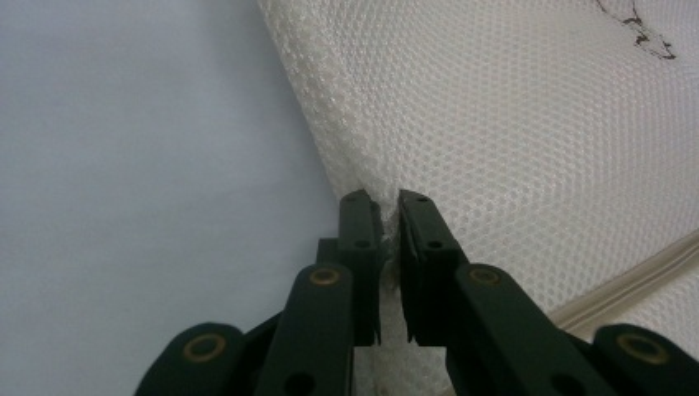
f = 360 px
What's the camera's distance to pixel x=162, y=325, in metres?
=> 0.119
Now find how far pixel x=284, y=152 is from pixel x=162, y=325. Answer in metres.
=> 0.075
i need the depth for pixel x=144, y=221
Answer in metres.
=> 0.125
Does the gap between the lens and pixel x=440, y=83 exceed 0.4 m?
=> nope
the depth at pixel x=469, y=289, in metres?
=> 0.066
